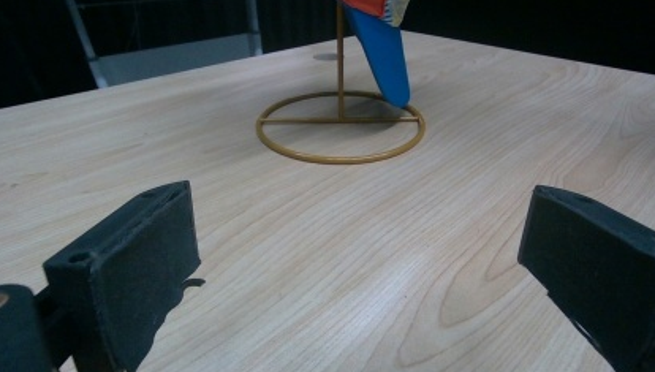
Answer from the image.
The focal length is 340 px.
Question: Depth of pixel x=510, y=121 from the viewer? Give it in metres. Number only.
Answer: 0.329

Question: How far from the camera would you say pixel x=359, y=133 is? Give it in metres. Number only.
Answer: 0.310

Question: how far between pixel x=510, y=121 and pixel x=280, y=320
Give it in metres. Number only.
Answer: 0.290

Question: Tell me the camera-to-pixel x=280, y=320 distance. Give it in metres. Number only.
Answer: 0.154

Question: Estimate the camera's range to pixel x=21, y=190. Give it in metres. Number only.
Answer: 0.244

